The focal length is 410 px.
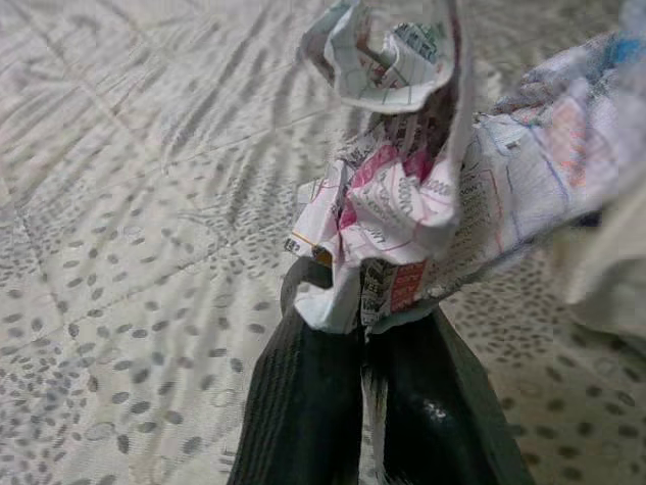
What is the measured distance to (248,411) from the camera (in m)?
0.062

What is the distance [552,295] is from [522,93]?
0.661 ft

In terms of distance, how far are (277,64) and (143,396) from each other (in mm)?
365

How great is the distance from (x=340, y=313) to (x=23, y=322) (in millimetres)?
225

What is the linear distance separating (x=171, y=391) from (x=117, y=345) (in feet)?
0.132

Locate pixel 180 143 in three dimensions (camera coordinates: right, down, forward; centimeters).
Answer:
(-11.7, -8.1, 34.0)

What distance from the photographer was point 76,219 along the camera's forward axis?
0.278 metres

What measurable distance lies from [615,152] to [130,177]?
0.312 meters

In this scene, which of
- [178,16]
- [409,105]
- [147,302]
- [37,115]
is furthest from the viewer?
[178,16]

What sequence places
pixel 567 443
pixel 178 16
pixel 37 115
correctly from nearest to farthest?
pixel 567 443 < pixel 37 115 < pixel 178 16

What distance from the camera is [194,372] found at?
8.04 inches

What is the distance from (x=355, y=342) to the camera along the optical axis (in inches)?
2.61

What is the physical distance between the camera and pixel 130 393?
0.196m

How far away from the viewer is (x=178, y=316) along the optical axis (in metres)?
0.225

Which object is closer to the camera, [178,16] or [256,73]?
[256,73]

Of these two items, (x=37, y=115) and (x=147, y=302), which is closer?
(x=147, y=302)

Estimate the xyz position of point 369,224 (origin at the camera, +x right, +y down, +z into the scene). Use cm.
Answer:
(0.7, -0.3, 6.3)

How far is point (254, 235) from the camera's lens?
269 mm

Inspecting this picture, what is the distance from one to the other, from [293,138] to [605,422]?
0.911 ft

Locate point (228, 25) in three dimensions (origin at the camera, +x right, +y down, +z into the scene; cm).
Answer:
(-11.9, -27.3, 51.9)

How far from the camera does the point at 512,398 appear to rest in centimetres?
20.0

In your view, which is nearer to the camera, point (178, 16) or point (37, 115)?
point (37, 115)

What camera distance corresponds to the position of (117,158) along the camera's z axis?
1.066 feet
